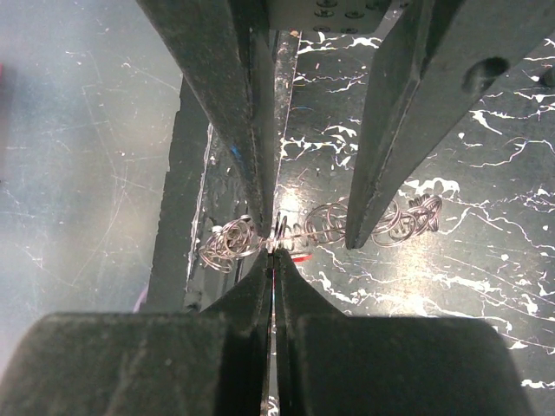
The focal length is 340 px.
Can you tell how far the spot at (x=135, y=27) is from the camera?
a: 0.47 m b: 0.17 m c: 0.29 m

a

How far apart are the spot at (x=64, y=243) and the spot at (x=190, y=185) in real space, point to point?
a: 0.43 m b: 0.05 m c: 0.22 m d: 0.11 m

c

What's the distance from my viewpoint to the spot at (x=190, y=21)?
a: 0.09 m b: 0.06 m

b

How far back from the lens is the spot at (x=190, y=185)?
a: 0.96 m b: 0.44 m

b

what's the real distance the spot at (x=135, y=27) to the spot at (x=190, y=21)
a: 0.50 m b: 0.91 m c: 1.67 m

a

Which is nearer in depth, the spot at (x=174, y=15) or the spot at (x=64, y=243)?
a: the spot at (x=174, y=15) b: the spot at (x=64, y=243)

a

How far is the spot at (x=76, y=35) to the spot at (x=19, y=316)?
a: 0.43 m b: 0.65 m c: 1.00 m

a

